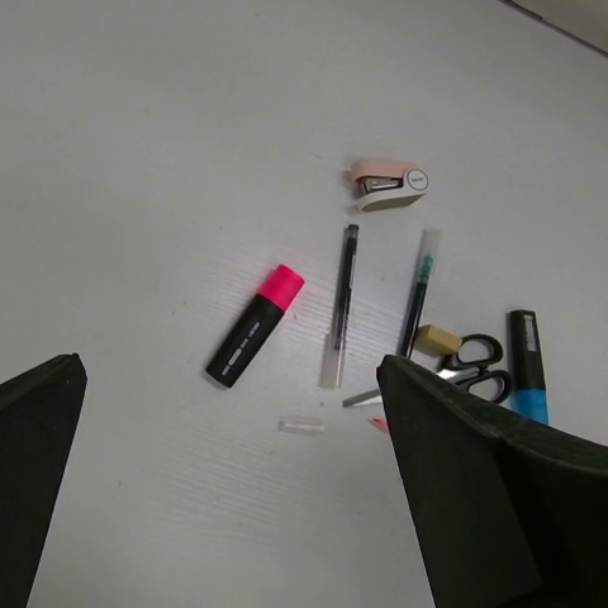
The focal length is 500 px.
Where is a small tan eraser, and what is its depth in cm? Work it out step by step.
Pixel: (437, 341)
Opposite edges: (416, 334), (460, 348)
Size in the image = sqrt((460 - 416)^2 + (348 - 334)^2) = 46 px
Physical size ≈ 3.7 cm
Depth = focal length * physical size / size in the image = 500 * 3.7 / 46 = 40.2 cm
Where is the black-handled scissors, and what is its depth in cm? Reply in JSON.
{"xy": [465, 374], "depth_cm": 42.7}
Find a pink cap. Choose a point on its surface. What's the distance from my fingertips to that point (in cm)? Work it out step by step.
Where the fingertips would meet: at (231, 365), depth ≈ 14.9 cm
Pink cap: at (281, 285), depth ≈ 38.9 cm
Ahead = object depth - fingertip depth = 38.9 - 14.9 = 24.0 cm
Right of the fingertips ≈ 3.0 cm
Down from the fingertips ≈ -3.6 cm
Distance = sqrt(ahead^2 + right^2 + down^2) = sqrt(24.0^2 + 3.0^2 + (-3.6)^2) = 24.5 cm
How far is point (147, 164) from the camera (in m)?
0.399
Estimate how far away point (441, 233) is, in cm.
45.5
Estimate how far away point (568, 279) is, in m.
0.481
